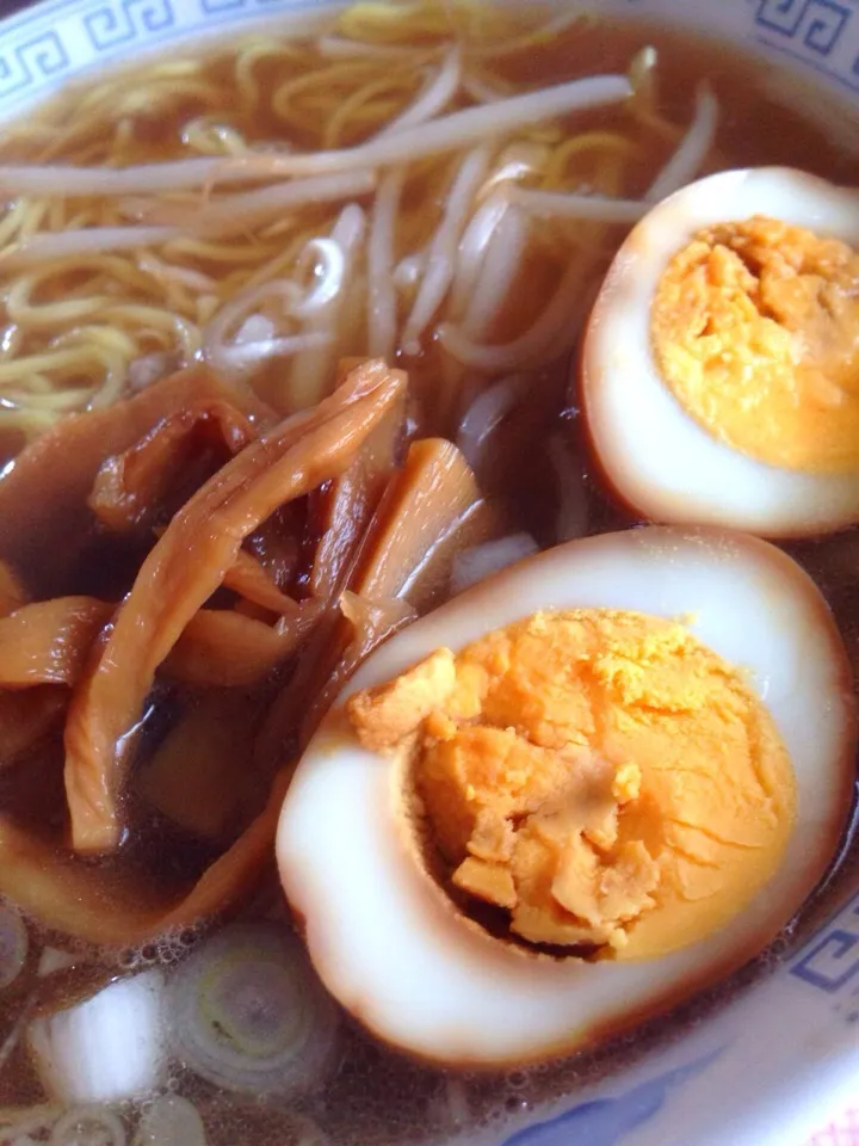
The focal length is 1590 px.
How far back from the lens is the sliced green onion near (x=253, y=1014)?
A. 13.1cm B. 21.3cm C. 34.5cm D. 56.0cm

A.

How far back from the lens is the egg yolk near (x=591, y=777)?
A. 6.3cm B. 3.2cm C. 12.4cm D. 1.6cm

C.

How far back from the lens is the surface at (x=692, y=738)?
A. 6.0cm B. 12.4cm

B.

How far back from the lens is the surface at (x=334, y=845)?
A. 12.3cm B. 5.0cm C. 7.9cm

A.

How far back from the lens is the surface at (x=420, y=406)?
A. 16.2cm B. 41.6cm C. 26.0cm D. 66.8cm

A.

How far back from the lens is the surface at (x=283, y=564)?
A. 14.4cm B. 5.1cm C. 8.6cm

A.

how far away is the surface at (x=334, y=845) from the sliced green onion near (x=253, y=1014)
A. 1.9cm B. 3.5cm

A.

